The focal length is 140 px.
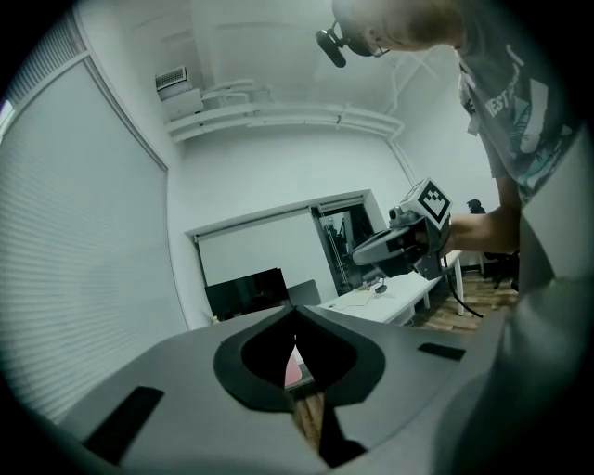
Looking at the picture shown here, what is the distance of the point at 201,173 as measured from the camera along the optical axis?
1328 millimetres

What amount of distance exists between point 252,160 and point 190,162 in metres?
0.776

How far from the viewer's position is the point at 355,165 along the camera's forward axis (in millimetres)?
1759

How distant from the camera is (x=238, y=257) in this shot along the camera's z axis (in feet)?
4.472

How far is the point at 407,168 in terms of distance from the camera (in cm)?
200.7

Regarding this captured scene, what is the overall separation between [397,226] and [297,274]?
4.246 feet

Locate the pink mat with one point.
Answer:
(293, 365)

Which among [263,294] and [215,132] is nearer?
[263,294]

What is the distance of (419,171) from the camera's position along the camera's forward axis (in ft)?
6.506

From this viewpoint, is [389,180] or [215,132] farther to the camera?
[389,180]

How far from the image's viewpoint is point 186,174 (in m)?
1.292

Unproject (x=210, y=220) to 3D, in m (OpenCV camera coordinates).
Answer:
(-0.832, -0.172, 1.245)

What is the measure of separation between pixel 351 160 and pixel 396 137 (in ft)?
4.824

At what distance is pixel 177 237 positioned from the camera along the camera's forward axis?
1.029m

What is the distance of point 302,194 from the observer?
4.888 feet

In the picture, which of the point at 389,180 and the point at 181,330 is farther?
the point at 389,180

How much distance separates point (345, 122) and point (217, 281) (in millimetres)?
2617

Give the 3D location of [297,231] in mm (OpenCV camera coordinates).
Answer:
(24, -71, 1545)
